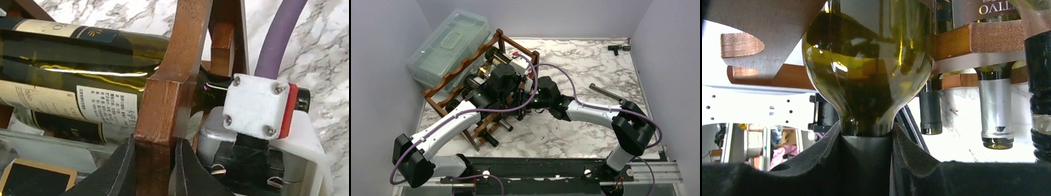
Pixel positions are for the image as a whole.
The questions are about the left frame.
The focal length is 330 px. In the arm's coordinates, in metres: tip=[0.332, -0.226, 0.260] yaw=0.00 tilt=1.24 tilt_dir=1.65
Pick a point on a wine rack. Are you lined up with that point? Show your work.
Wine rack: pixel (191, 24)
Spot straight below the gripper: (157, 146)
Offset right in the image ~ 0.017 m
Offset up in the image ~ 0.059 m
Image right, in the arm's axes = (cos(yaw), sin(yaw)) = (cos(0.00), sin(0.00)) = (1.000, 0.000)
Image up, in the arm's axes = (-sin(yaw), cos(yaw)) = (0.000, 1.000)
Move = offset right * image right + offset up * image up = 0.017 * (1.000, 0.000) + 0.059 * (0.000, 1.000) = (0.017, 0.059) m
Target = tip + move = (0.332, -0.226) + (0.017, 0.059) = (0.349, -0.167) m
Distance to move = sqrt(0.017**2 + 0.059**2) = 0.061 m
Lined up (within 0.02 m)? 0.061 >= 0.02, so no
